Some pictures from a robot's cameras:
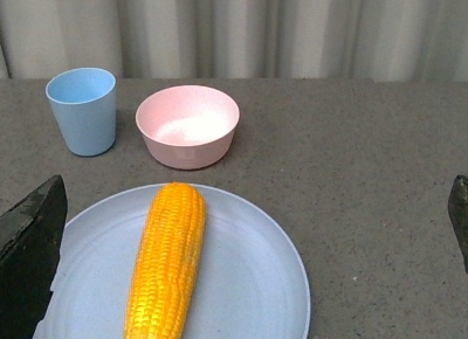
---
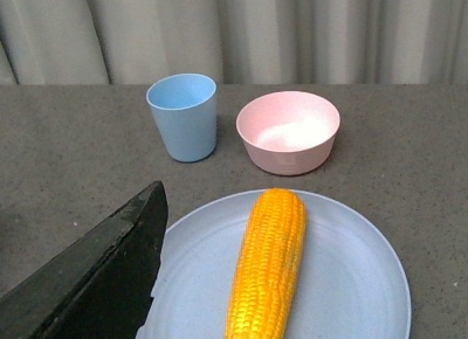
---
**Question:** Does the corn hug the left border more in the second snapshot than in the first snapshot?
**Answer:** no

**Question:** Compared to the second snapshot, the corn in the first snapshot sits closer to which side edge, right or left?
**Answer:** left

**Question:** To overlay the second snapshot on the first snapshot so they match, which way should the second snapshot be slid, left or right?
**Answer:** left

